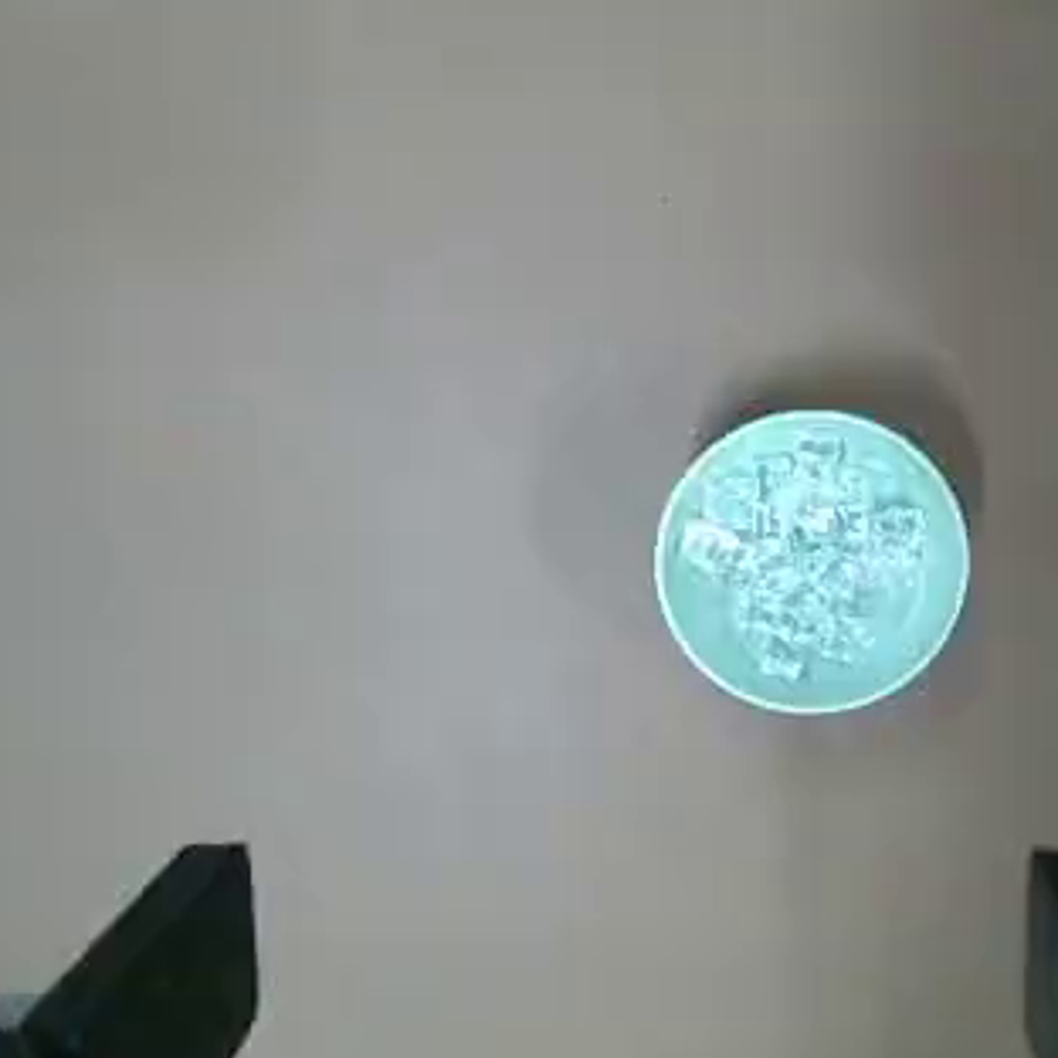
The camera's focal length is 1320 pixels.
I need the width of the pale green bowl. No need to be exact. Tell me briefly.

14 centimetres wide.

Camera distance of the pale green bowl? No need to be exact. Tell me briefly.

Approximately 60 centimetres.

